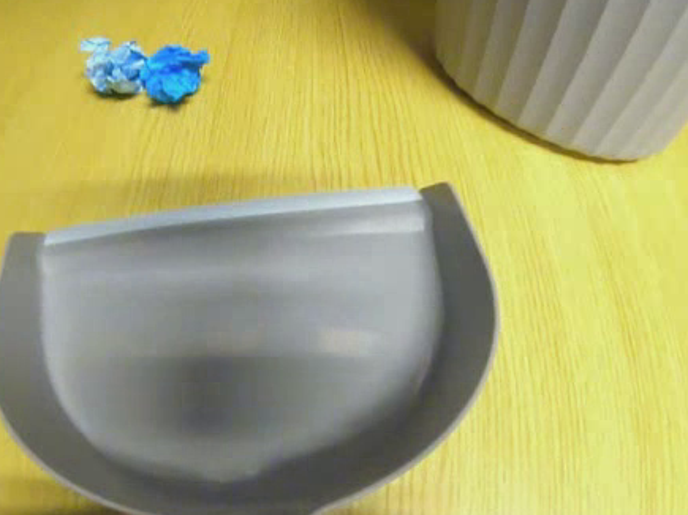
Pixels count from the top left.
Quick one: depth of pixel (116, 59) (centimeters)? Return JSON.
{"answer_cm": 27.2}

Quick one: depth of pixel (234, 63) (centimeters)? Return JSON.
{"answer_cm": 31.2}

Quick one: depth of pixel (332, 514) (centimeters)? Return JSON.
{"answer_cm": 16.3}

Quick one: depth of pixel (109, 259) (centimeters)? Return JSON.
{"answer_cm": 20.7}

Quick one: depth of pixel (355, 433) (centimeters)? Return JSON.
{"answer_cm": 17.8}

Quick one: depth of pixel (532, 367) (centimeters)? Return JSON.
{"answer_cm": 20.5}

